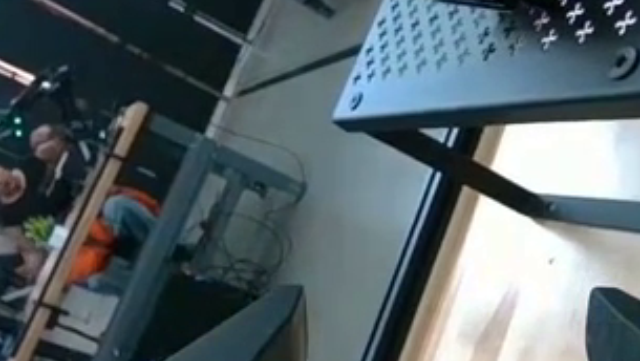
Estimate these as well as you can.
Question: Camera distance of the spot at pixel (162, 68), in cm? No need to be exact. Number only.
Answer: 432

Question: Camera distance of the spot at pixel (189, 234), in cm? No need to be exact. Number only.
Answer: 311

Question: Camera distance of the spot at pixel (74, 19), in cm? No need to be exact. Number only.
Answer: 413

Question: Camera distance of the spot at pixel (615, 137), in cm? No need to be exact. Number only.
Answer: 36

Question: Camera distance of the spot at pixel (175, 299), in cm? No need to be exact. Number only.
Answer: 273

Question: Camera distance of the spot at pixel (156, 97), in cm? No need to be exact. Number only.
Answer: 429

